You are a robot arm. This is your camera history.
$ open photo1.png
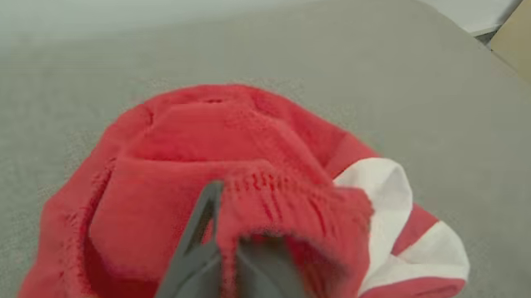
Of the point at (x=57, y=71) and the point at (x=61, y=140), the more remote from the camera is the point at (x=57, y=71).
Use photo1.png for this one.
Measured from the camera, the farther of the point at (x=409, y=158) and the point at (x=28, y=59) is the point at (x=409, y=158).
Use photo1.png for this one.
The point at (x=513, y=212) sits 36.5 centimeters from the camera.
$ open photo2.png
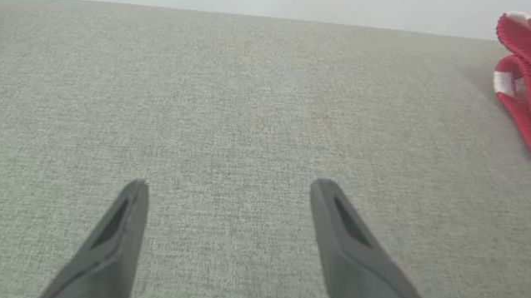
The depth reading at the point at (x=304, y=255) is 18.7 centimeters.
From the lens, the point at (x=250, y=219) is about 19.8 centimeters away.
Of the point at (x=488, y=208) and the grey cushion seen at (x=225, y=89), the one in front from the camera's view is the point at (x=488, y=208).
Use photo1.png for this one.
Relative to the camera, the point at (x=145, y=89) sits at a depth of 31.7 centimeters.
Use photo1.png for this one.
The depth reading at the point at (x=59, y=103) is 28.0 centimeters.
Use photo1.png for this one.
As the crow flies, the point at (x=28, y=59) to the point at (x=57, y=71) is 2.6 centimeters.
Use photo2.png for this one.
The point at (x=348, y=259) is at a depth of 8.5 centimeters.
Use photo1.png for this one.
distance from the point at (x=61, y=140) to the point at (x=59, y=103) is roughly 3.9 centimeters
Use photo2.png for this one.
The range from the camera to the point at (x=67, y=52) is 31.2 centimeters.
